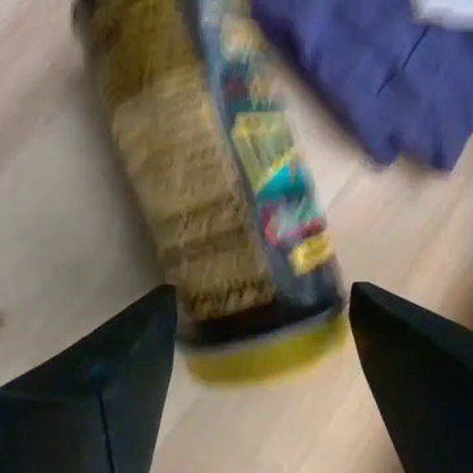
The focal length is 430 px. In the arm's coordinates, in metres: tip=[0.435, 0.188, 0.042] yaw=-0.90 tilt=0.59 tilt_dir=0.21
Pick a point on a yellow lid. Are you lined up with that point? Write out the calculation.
Yellow lid: at (267, 354)
Where the gripper would land: (260, 308)
Error right in the image ≈ -0.001 m
Error up in the image ≈ -0.011 m
Image right, in the arm's axes = (cos(yaw), sin(yaw)) = (cos(-0.90), sin(-0.90)) = (0.622, -0.783)
Image up, in the arm's axes = (-sin(yaw), cos(yaw)) = (0.783, 0.622)
Move = error right * image right + error up * image up = -0.001 * (0.622, -0.783) + (-0.011) * (0.783, 0.622) = (-0.009, -0.006) m
Goal = tip + move = (0.435, 0.188) + (-0.009, -0.006) = (0.426, 0.182) m
Distance to move = sqrt((-0.009)^2 + (-0.006)^2) = 0.011 m
Lined up (within 0.02 m)? 0.011 < 0.02, so yes
